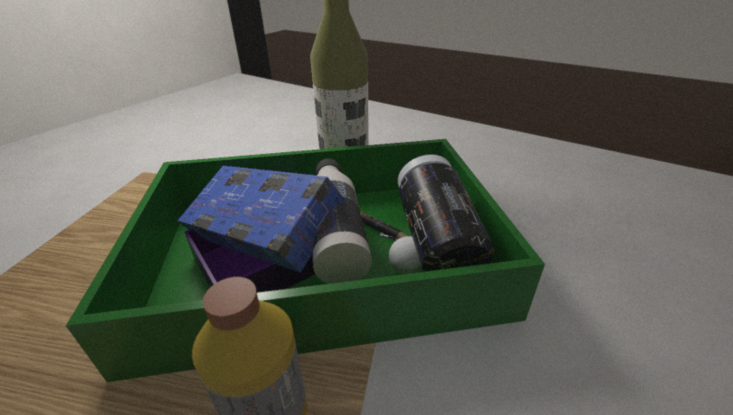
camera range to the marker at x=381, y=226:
47.0 cm
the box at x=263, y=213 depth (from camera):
36.0 cm
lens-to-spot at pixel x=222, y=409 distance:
24.0 cm
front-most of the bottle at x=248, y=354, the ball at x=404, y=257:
the bottle
